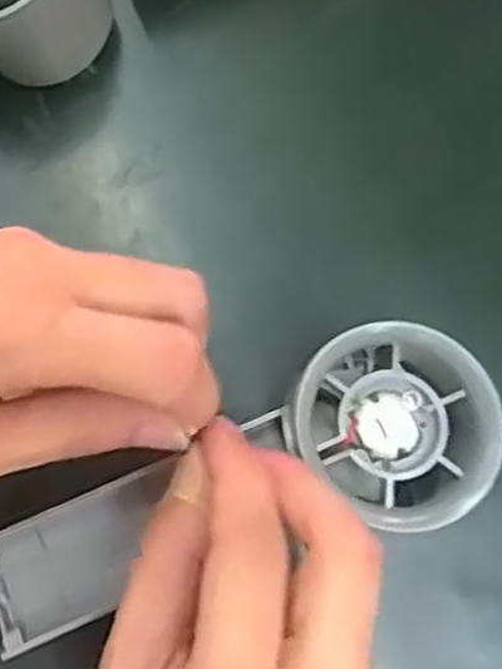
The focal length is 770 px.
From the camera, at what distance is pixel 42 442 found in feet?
0.67

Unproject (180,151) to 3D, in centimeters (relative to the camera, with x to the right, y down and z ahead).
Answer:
(-2.9, -7.4, 30.2)

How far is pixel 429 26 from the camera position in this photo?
1.032 feet

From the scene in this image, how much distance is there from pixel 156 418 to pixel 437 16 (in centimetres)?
21.1

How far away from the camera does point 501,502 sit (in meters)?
0.30

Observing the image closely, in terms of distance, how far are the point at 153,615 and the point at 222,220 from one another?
14.6cm

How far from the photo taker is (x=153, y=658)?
202mm

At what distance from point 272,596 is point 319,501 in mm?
29

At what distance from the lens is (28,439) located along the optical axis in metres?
0.20

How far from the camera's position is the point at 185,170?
0.30 meters

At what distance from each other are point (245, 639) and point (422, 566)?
127 millimetres

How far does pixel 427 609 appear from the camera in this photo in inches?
11.37

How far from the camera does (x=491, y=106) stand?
302mm

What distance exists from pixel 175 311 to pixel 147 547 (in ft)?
0.21

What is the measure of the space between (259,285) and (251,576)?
0.13m

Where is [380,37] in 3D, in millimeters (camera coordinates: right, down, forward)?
(53, -123, 315)

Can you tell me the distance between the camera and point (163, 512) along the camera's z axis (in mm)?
213

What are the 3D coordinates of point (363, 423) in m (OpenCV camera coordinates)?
(0.032, 0.026, 0.238)
